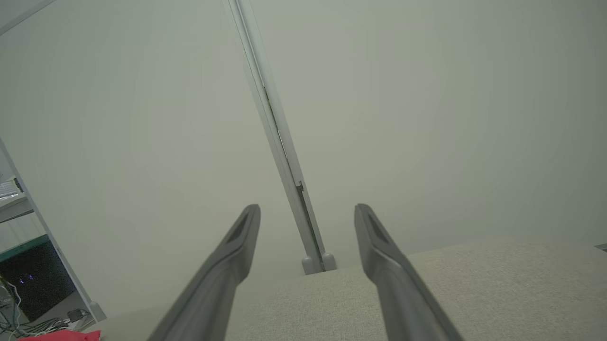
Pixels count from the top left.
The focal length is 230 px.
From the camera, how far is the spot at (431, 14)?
56.5 cm
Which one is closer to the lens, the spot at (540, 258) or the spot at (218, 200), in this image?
The spot at (540, 258)
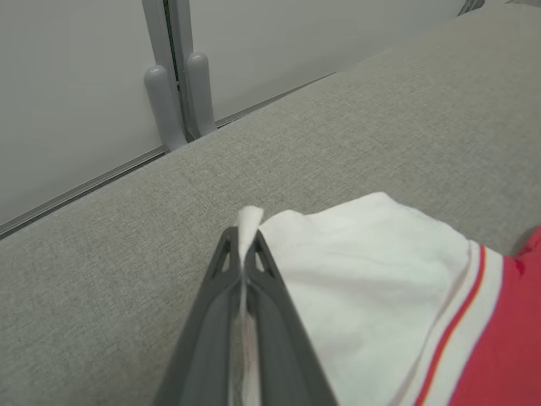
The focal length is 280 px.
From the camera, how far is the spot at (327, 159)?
19.5 cm
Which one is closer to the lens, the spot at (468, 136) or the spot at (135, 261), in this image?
The spot at (135, 261)
